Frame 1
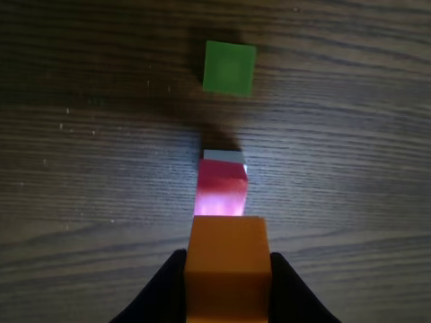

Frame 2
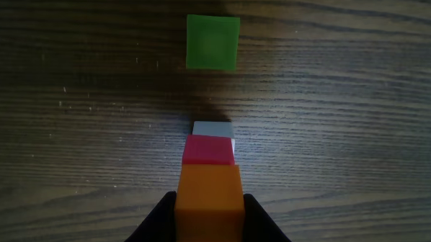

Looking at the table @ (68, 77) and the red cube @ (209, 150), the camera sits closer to the red cube.
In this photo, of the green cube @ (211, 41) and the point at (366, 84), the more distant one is the point at (366, 84).
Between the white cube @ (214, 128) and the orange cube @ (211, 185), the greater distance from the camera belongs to the white cube.
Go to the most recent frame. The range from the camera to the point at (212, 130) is 15.1 cm.
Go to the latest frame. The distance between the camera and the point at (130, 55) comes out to 14.3 cm.
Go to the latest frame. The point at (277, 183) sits 18.0 cm from the camera.
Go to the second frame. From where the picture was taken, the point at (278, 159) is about 17.2 cm away.
